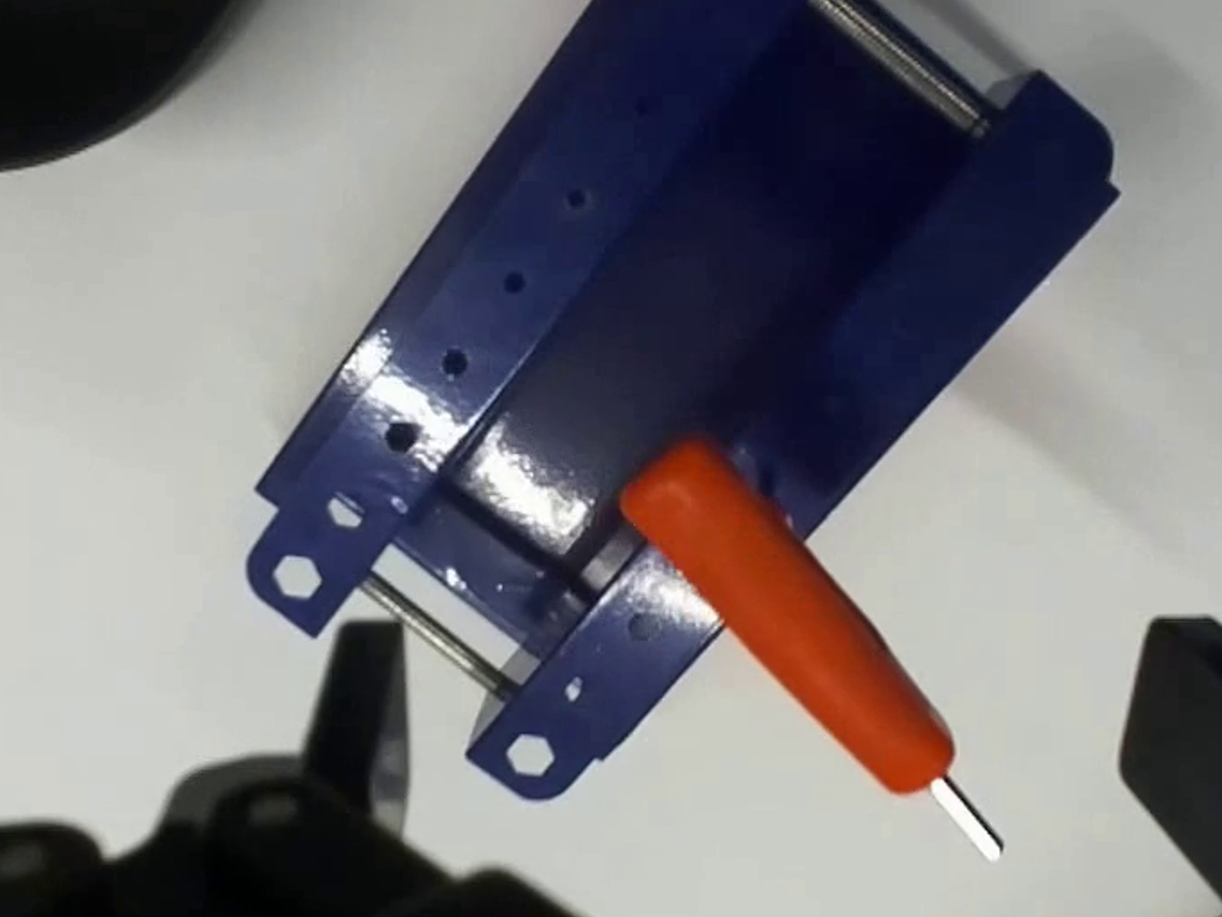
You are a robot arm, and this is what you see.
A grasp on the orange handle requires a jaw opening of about 2.2 centimetres.
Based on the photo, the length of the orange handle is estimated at 8.7 centimetres.
